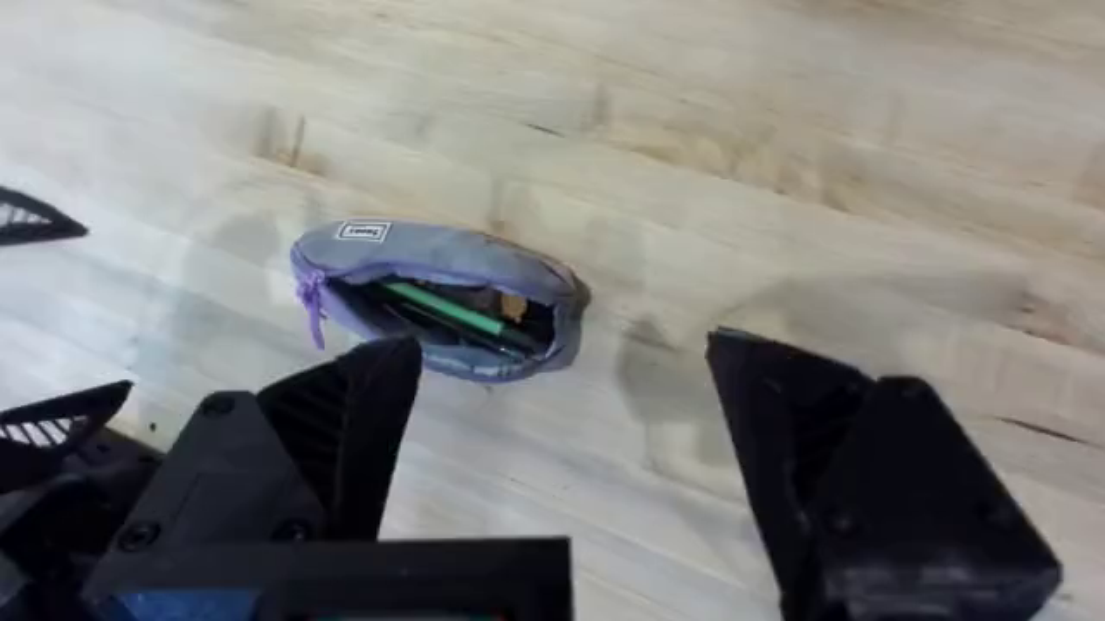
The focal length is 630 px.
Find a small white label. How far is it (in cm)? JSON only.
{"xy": [358, 230], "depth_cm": 47.8}
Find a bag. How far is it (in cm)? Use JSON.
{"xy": [397, 295], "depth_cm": 47.6}
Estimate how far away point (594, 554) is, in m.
0.49
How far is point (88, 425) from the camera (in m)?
0.38
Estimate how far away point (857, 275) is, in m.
0.44
